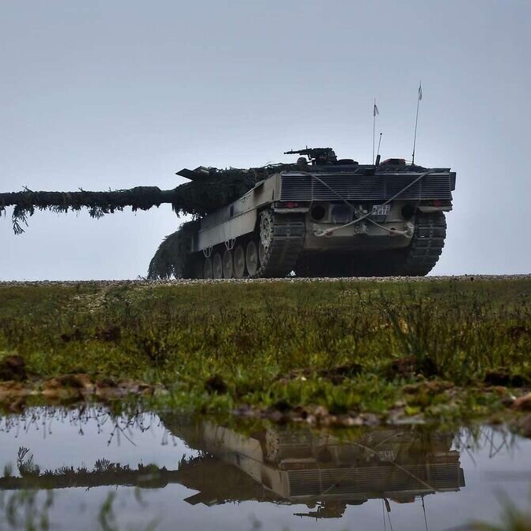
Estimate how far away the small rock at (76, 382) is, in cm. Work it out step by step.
Edges: (56, 380), (90, 381)
Real span: about 19.8 cm
Span in the image = sqrt((90 - 56)^2 + (381 - 380)^2) = 34 px
Focal length: about 1060 px
Distance = focal length * real span / span in the image = 1060 * 19.8 / 34 = 617.3 cm
